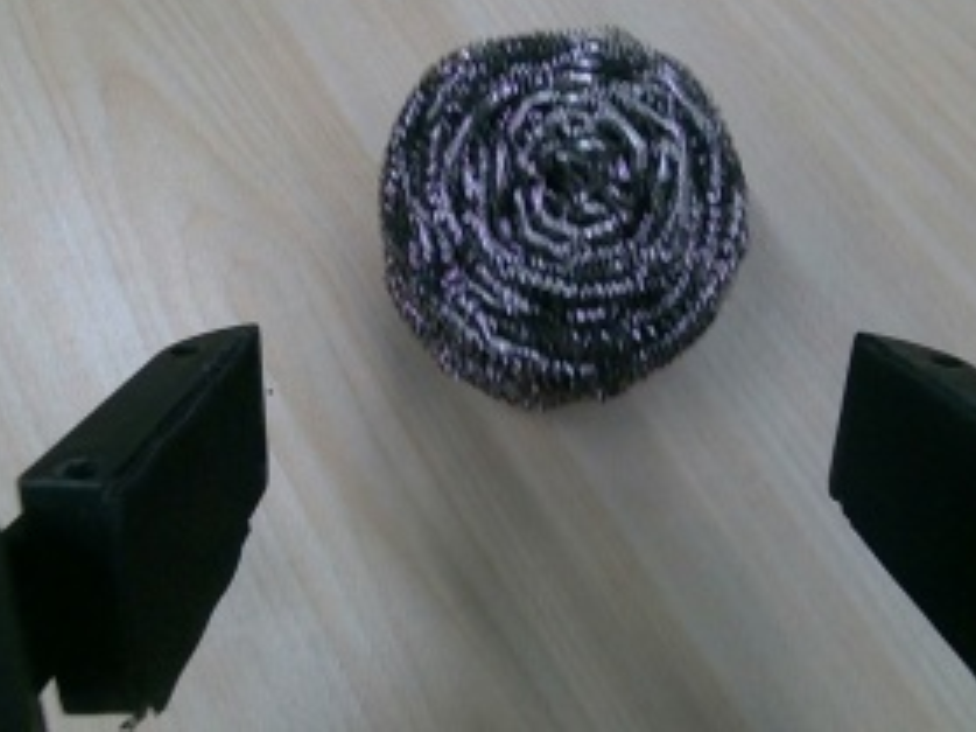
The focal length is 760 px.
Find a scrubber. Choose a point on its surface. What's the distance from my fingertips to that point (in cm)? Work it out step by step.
Where the fingertips would meet: at (534, 369), depth ≈ 11.2 cm
Scrubber: at (568, 215), depth ≈ 11.2 cm
Forward = object depth − fingertip depth = 11.2 − 11.2 = 0.0 cm
Right of the fingertips ≈ 0.5 cm
Down from the fingertips ≈ -2.3 cm
Total distance = √(forward² + right² + down²) = √(0.0² + 0.5² + (-2.3)²) = 2.4 cm
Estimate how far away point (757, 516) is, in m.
0.139
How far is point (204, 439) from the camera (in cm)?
7.9
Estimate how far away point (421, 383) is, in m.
0.147
